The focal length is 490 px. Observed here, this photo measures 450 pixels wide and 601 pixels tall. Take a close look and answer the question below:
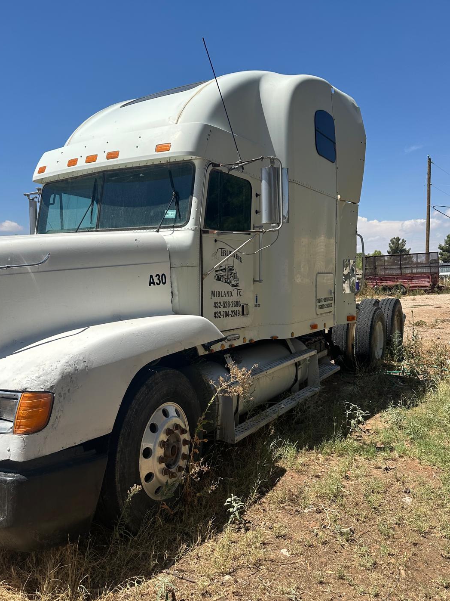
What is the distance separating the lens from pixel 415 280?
26.5 m

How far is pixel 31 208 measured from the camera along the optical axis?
5.20m

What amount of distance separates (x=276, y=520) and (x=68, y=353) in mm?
1966

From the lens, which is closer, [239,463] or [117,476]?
[117,476]

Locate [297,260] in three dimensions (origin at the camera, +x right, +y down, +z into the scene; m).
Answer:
(0.81, -0.44, 5.53)

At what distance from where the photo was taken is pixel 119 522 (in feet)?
10.1

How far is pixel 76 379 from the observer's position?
267cm

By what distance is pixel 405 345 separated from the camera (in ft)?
29.9

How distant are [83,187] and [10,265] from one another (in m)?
1.89

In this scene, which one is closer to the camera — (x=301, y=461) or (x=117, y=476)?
(x=117, y=476)

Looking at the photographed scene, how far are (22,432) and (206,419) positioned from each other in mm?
1818

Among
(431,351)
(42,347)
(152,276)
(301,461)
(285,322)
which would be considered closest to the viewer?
(42,347)

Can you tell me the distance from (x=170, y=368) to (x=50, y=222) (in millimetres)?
2244

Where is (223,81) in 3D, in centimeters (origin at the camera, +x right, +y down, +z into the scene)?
(-2, -212, 482)

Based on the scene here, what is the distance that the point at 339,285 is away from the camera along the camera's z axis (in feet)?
23.0

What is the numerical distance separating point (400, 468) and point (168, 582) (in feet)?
8.46

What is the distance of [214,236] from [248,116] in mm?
1499

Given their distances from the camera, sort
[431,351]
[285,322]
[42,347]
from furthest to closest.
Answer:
[431,351] → [285,322] → [42,347]

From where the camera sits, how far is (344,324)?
809 centimetres

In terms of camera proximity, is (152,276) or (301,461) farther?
(301,461)

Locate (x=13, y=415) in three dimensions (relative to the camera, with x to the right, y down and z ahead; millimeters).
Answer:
(-1116, 605, 2559)

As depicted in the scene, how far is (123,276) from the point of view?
11.9 feet

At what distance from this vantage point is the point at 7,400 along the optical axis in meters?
2.58
